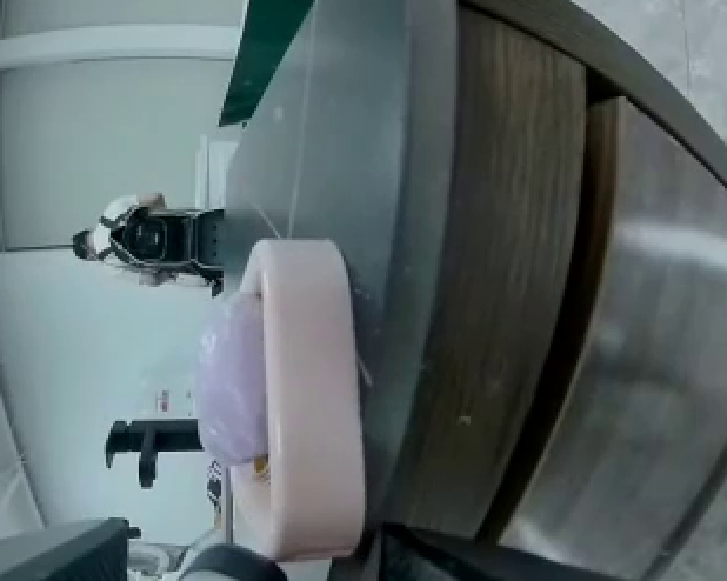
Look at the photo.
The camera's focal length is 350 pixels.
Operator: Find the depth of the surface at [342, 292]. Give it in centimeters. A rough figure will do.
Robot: 10 cm.
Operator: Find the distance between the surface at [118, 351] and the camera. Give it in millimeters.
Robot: 2573 mm.
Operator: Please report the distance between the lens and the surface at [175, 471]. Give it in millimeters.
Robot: 2952 mm.
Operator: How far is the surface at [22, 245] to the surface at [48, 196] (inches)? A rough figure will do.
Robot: 20 in.
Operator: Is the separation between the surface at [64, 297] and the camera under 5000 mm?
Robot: Yep.
